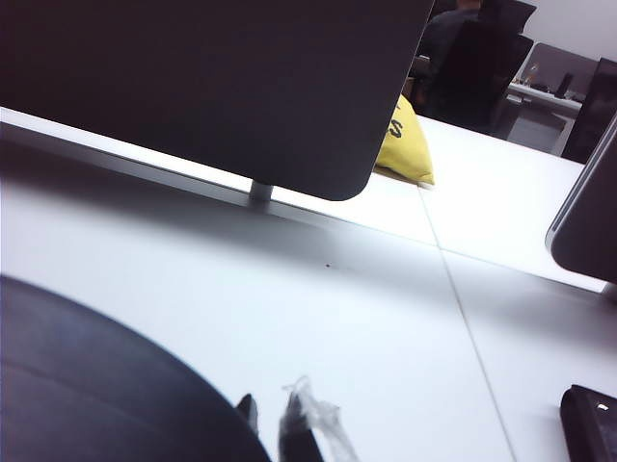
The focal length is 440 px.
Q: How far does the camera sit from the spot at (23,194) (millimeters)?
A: Approx. 363 millimeters
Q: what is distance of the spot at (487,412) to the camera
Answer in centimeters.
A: Approx. 28.3 centimeters
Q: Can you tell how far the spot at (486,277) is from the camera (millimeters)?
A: Approx. 447 millimeters
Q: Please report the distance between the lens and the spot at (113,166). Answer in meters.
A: Approx. 0.449 meters
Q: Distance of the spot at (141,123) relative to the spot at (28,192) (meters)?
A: Approx. 0.113 meters
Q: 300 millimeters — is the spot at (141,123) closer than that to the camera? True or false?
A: False
